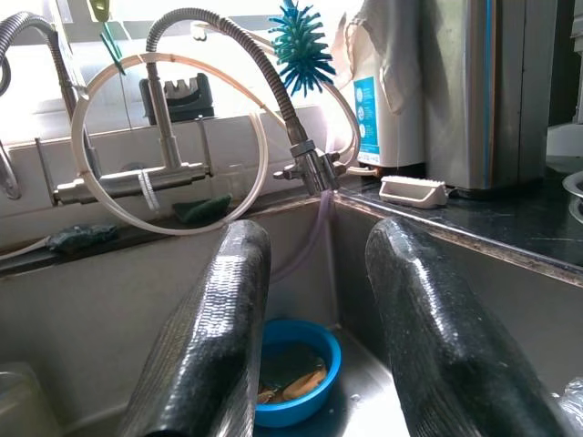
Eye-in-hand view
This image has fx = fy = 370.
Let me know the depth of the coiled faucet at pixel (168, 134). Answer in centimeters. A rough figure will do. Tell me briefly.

Looks like 46 centimetres.

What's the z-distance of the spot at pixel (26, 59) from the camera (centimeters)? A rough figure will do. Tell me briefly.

Around 44 centimetres.

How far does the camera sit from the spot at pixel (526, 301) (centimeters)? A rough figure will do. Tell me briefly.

Around 27 centimetres.

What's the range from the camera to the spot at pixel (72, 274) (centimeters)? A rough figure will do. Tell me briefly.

43 centimetres or so.

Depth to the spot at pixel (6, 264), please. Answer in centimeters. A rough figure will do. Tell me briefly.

Its depth is about 41 centimetres.

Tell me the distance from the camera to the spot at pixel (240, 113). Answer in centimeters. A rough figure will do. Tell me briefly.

53 centimetres, roughly.

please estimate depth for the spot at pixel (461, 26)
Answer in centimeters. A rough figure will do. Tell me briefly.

Maybe 37 centimetres.

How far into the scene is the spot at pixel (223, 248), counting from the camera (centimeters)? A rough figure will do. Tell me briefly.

About 8 centimetres from the camera.

